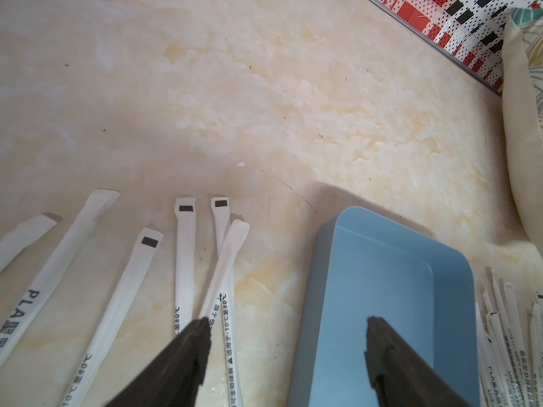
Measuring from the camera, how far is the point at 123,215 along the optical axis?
0.554 ft

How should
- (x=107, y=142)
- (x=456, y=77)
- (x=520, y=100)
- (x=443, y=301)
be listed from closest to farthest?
(x=107, y=142) → (x=443, y=301) → (x=520, y=100) → (x=456, y=77)

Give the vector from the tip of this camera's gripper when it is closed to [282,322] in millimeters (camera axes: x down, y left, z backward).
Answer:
(43, -4, -96)

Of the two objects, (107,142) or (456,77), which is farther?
(456,77)

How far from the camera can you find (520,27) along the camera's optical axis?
33.9 cm

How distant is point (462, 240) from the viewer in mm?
306

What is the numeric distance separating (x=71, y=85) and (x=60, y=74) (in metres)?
0.010

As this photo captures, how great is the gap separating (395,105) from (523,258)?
1.077 ft

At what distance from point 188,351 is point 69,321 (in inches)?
4.49

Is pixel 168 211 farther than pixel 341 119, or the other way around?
pixel 341 119

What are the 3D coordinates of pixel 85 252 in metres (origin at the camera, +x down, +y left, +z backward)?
(0.029, 0.120, -0.157)

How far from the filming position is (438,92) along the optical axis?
1.204 feet

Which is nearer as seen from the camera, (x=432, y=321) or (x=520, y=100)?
(x=432, y=321)

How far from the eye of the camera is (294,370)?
186 mm

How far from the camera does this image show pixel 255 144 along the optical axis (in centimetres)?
22.0

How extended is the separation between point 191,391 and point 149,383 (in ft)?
0.090

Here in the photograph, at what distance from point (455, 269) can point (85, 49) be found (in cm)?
39.7

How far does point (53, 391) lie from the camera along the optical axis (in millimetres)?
139

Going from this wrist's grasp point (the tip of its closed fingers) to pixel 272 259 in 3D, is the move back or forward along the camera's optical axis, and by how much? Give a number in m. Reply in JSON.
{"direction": "forward", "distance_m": 0.105}

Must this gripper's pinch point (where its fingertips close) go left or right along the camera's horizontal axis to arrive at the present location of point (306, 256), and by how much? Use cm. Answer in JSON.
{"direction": "right", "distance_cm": 2.8}

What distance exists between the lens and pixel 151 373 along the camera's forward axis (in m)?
0.069

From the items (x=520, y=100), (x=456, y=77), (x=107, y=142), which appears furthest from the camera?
(x=456, y=77)

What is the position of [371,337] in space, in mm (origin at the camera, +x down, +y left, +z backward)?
(47, -38, -85)

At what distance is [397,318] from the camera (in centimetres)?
23.2

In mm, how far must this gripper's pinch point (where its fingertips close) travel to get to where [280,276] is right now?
105

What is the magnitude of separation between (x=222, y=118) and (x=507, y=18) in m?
0.516

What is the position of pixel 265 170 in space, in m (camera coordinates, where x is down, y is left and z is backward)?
(-0.030, 0.004, -0.218)
